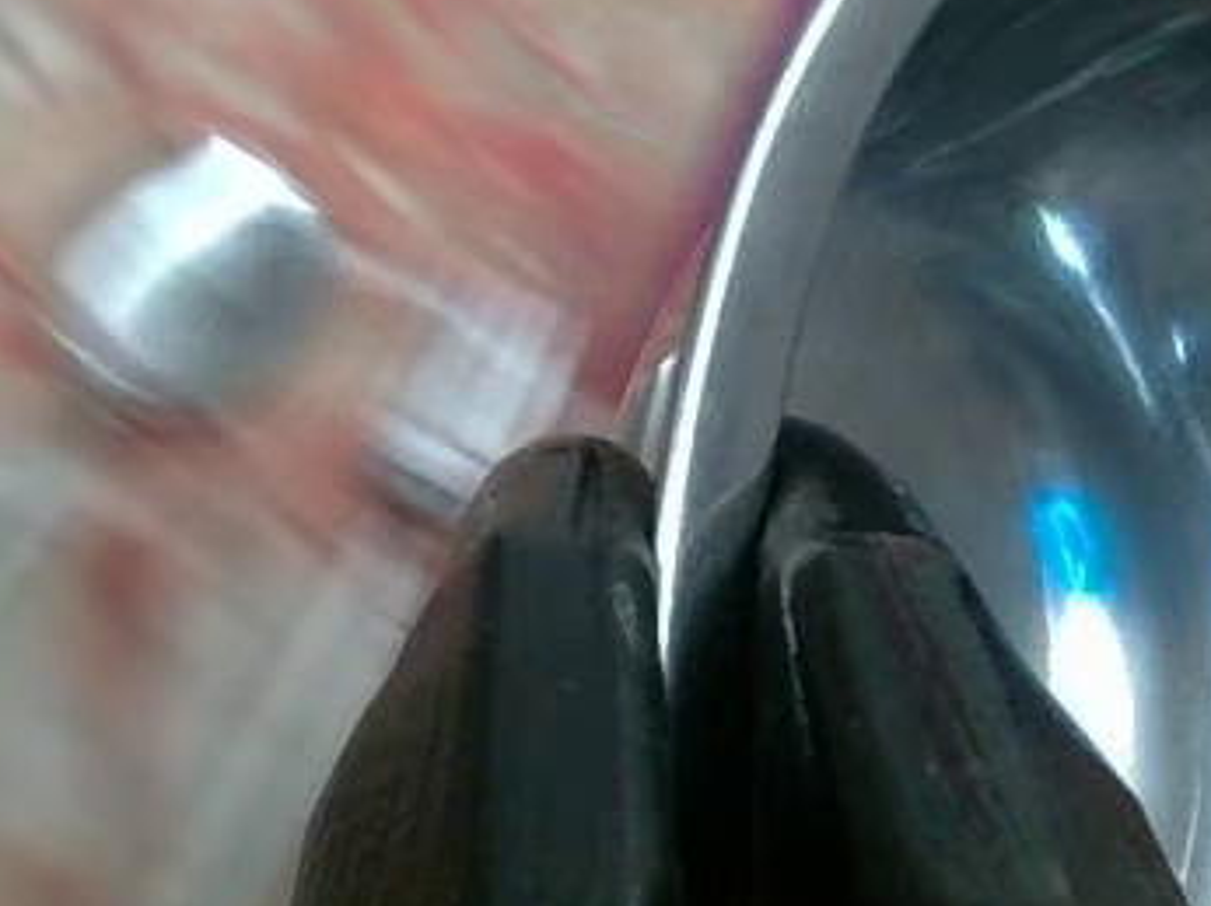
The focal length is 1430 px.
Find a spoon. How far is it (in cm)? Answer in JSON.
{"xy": [187, 281], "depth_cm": 21.9}
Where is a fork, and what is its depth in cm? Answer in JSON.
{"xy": [453, 411], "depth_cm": 24.8}
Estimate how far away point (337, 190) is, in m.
0.281
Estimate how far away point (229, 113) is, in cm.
28.4
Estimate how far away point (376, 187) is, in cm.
28.6
